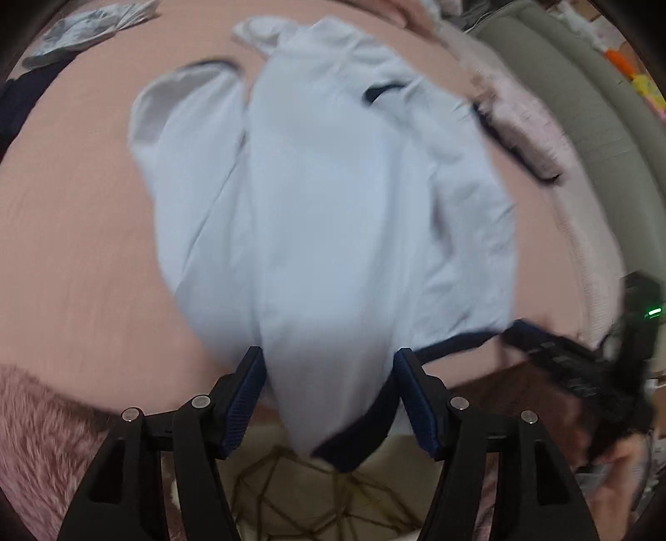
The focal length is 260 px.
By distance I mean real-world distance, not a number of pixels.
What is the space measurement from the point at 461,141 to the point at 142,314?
293 mm

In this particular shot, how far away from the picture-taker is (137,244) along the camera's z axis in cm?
12.1

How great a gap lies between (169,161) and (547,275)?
46.2 cm

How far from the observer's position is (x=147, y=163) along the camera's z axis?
0.127 metres

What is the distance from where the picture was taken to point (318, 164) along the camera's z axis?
144mm

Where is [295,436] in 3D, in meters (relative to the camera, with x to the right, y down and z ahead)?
(-0.017, 0.078, 0.115)

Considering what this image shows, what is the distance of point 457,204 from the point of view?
0.584 ft

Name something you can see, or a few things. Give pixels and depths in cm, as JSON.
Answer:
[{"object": "pale blue garment", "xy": [333, 199], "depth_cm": 14.0}]

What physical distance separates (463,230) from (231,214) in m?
0.163

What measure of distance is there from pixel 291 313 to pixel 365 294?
0.128 ft

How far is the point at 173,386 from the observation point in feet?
0.369

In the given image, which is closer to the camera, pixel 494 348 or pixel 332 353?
pixel 332 353

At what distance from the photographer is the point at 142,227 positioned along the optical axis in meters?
0.124

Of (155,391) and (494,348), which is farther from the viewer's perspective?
(494,348)

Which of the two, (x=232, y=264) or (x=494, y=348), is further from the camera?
(x=494, y=348)

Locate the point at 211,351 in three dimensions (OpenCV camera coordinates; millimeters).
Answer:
(-63, 36, 124)

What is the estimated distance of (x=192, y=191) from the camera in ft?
0.416

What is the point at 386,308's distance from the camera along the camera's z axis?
0.134m
